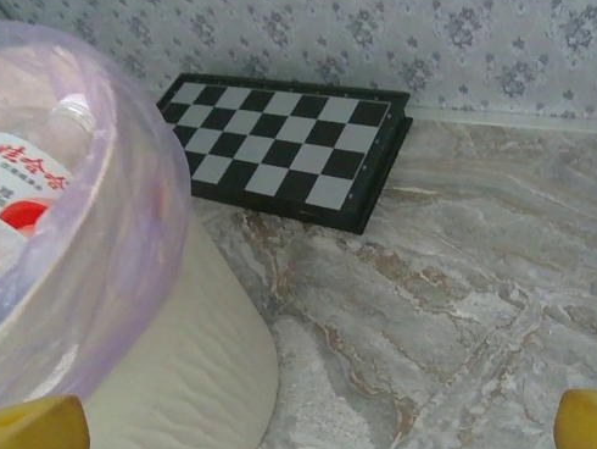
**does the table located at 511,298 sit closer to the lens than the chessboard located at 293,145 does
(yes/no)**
yes

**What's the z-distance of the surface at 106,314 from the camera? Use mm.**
approximately 219 mm

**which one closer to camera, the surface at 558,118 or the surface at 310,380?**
the surface at 310,380

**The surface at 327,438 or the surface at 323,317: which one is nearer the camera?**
the surface at 327,438

